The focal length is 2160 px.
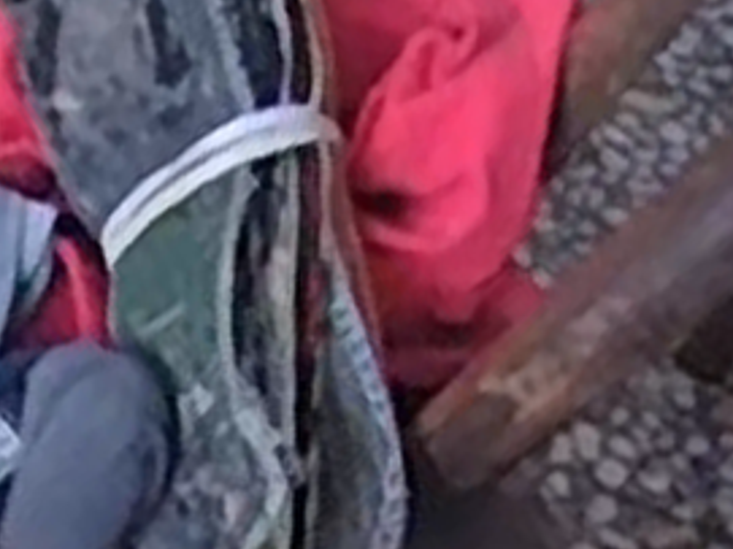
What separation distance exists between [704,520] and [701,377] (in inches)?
3.34

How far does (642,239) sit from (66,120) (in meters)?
0.206

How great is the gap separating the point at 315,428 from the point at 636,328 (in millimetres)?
103

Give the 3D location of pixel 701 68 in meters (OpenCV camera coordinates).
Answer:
(0.189, -0.117, 1.254)

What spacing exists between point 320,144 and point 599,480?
452 mm

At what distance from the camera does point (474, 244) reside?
0.686m

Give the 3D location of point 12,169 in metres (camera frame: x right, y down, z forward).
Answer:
(-0.121, -0.036, 0.731)

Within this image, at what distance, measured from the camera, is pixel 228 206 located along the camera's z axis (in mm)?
641

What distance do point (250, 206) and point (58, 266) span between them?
0.104 meters

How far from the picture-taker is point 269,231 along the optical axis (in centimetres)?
64.5

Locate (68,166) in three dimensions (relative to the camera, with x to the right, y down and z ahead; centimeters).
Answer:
(-9.8, -3.6, 70.6)

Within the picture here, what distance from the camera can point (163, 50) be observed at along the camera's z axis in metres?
0.668

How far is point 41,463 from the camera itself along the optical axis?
0.627 m

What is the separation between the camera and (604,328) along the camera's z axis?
0.598 metres

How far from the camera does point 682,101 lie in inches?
48.61

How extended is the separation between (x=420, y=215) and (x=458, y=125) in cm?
3.3

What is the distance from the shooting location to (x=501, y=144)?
0.685 m

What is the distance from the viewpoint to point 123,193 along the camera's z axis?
0.678 meters
